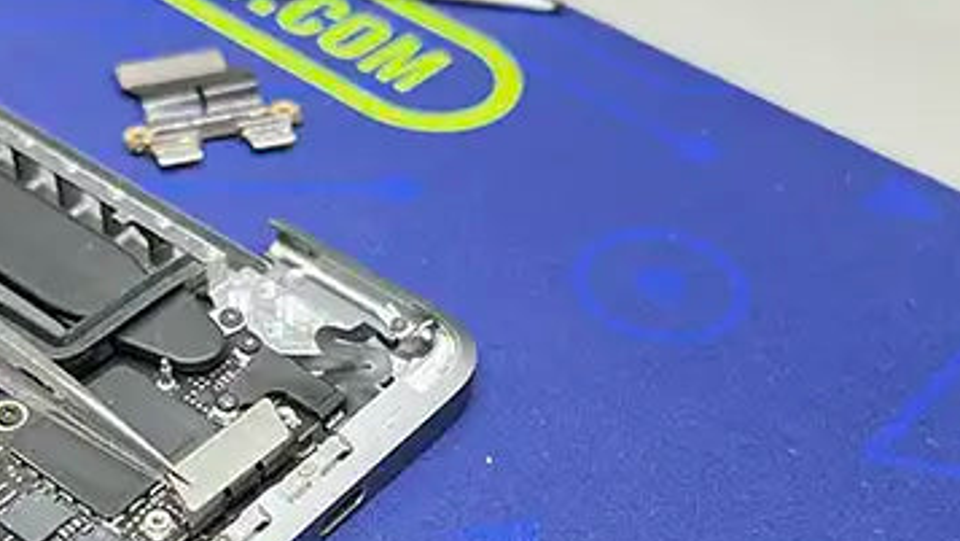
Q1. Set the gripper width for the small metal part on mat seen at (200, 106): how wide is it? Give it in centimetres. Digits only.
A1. 2.0

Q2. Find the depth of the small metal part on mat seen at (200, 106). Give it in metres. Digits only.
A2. 0.454

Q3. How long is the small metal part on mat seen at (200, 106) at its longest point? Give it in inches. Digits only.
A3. 1.2

